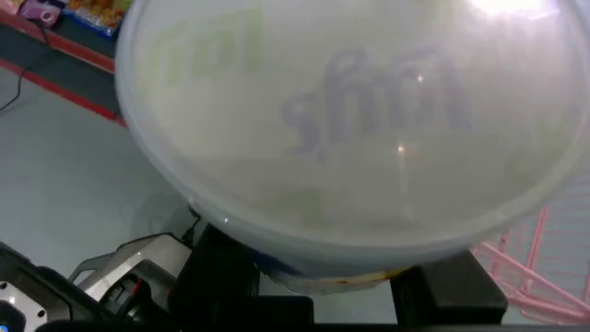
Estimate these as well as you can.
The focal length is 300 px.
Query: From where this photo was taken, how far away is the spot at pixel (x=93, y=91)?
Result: approx. 1.2 m
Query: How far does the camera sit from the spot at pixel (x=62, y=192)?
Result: approx. 1.2 m
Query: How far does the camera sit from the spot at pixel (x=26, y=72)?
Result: approx. 1.3 m
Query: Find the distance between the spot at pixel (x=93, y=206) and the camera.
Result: approx. 1.2 m
